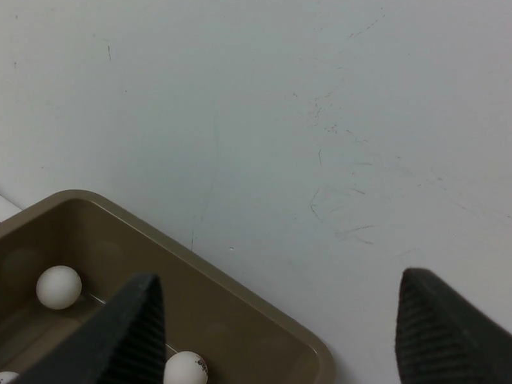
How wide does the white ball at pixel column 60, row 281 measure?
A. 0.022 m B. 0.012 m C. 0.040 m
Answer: C
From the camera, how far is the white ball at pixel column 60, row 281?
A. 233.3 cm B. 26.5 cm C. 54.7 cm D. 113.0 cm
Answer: C
